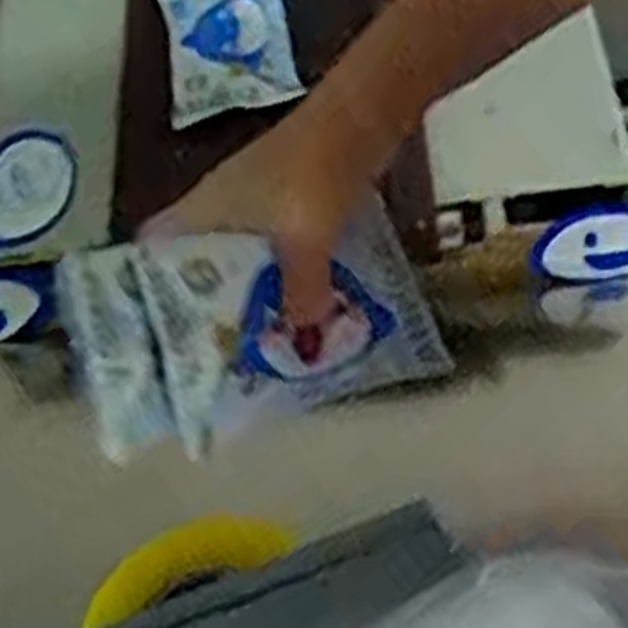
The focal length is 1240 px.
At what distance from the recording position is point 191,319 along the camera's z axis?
49.3cm

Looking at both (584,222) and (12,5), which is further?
(12,5)

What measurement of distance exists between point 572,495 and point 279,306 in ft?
1.345

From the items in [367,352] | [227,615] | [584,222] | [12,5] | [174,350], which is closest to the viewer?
[174,350]

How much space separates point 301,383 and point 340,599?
5.21 inches

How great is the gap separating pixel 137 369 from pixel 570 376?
428 mm

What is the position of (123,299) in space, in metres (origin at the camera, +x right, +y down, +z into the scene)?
(-0.076, -0.006, 0.500)

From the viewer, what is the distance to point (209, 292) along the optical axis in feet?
1.642

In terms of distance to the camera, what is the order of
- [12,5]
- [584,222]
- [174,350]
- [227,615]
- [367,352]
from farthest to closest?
[12,5]
[584,222]
[227,615]
[367,352]
[174,350]

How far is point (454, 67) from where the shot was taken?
0.531m

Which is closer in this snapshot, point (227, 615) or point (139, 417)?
point (139, 417)

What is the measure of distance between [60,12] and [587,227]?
500 mm

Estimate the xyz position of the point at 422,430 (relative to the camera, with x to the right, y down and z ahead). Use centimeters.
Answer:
(7.3, 7.8, 82.5)

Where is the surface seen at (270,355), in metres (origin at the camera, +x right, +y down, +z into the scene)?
(-0.018, 0.017, 0.503)

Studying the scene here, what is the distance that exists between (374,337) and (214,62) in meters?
0.340

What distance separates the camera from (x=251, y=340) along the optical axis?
50.2 centimetres

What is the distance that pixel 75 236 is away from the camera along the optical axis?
79.0 centimetres

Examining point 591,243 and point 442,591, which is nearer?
point 442,591

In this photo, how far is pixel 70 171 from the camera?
79.4cm

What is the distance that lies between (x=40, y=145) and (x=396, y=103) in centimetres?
35.0

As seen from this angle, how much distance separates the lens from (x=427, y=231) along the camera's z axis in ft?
2.402

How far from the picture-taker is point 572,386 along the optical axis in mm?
846

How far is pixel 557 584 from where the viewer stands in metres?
0.527
